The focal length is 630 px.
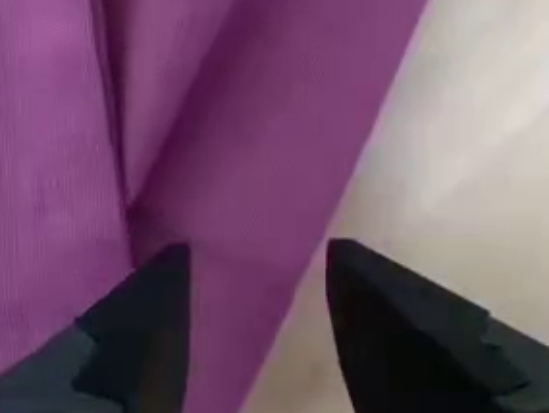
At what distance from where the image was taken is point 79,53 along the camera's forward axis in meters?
0.128

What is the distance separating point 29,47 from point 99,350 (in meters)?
0.087

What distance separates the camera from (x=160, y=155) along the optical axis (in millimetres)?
132

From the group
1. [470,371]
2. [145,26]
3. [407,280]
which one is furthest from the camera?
[145,26]

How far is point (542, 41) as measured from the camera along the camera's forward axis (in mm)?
142

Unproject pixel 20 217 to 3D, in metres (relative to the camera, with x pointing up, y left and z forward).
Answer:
(-0.002, 0.054, 0.127)

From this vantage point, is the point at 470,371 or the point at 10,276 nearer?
the point at 470,371

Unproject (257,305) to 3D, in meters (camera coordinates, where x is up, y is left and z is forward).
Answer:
(-0.021, 0.004, 0.137)

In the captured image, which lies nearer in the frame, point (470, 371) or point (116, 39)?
point (470, 371)

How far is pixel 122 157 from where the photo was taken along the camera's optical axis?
0.423 feet

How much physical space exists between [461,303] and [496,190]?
67mm

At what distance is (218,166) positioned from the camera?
0.134m

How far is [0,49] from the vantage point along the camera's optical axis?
0.127m

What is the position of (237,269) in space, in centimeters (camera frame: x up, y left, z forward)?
(-1.3, 0.8, 13.5)

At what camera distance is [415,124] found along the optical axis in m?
0.143

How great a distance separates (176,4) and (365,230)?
64 millimetres

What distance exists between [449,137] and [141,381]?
10.2 centimetres

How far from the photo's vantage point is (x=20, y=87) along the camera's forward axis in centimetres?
12.8

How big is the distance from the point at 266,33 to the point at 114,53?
0.109 ft

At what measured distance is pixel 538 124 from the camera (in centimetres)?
14.2

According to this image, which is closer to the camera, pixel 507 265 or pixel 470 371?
pixel 470 371

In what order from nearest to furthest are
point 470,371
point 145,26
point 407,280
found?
point 470,371 → point 407,280 → point 145,26
